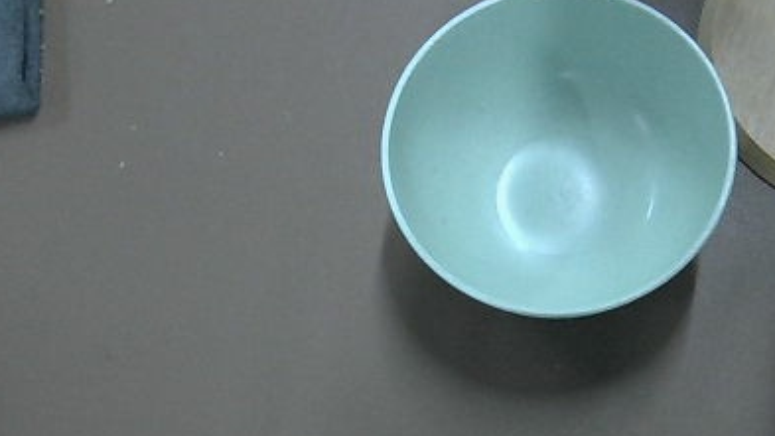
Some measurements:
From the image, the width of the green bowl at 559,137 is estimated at 0.133 metres.
